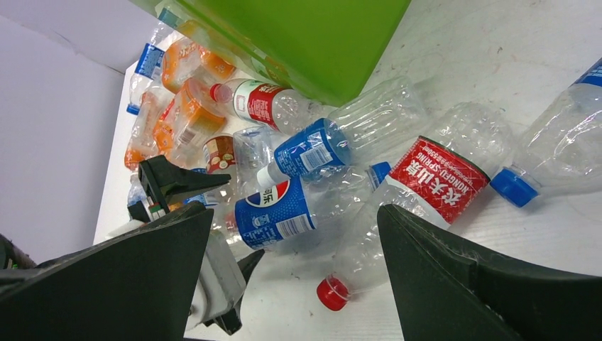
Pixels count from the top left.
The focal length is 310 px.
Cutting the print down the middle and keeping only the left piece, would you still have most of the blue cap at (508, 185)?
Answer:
no
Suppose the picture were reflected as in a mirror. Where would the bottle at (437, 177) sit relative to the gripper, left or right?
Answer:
left
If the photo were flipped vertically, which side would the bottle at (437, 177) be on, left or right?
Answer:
right
